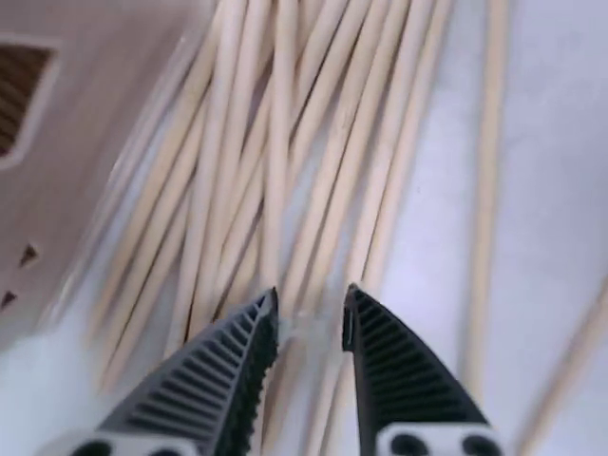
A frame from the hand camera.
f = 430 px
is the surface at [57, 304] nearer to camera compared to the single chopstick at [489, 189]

No.

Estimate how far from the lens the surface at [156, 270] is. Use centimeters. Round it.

15 cm from the camera.

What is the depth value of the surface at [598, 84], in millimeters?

116 mm, roughly.

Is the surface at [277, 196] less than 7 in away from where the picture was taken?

Yes.

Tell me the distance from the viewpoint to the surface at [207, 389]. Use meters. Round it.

It's 0.09 m away.

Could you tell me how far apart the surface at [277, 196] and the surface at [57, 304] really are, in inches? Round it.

4 in or so.

